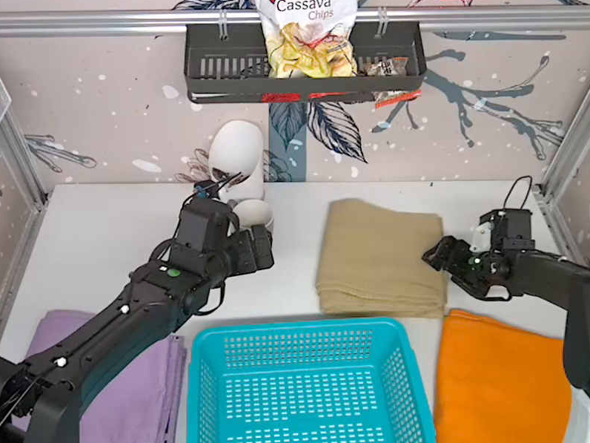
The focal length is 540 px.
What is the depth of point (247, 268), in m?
0.796
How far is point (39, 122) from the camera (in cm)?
112.9
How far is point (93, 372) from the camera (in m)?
0.501
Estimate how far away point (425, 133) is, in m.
1.194
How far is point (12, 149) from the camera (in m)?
1.152
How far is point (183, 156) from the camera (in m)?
1.224
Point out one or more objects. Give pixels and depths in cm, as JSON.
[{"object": "teal plastic basket", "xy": [270, 415], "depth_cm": 90.4}]
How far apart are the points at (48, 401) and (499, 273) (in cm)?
64.9
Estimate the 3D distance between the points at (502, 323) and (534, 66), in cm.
51.6
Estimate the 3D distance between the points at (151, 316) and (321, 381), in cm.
44.9
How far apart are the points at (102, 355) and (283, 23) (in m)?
0.581
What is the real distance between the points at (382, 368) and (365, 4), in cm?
64.2
